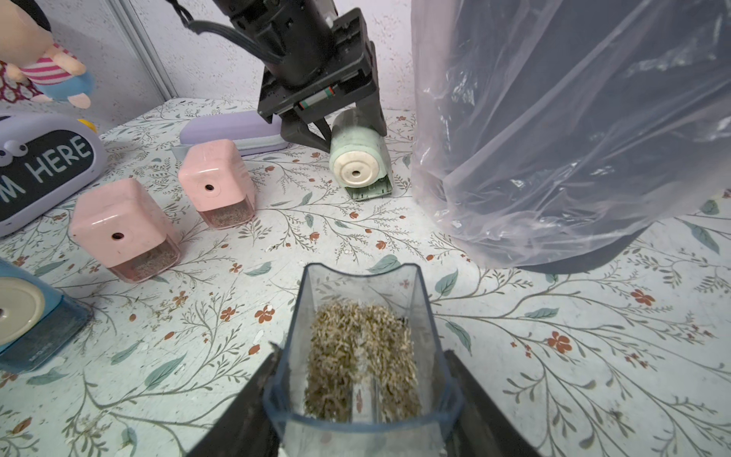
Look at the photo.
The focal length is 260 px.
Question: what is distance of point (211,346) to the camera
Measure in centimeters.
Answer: 21.8 centimeters

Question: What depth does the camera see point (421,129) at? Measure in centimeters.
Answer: 24.8 centimeters

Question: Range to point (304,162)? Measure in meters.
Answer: 0.408 meters

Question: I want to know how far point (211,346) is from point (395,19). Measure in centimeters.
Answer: 53.9 centimeters

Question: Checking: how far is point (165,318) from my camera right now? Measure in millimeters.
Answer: 240 millimeters

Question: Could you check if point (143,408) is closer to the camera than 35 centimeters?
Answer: yes

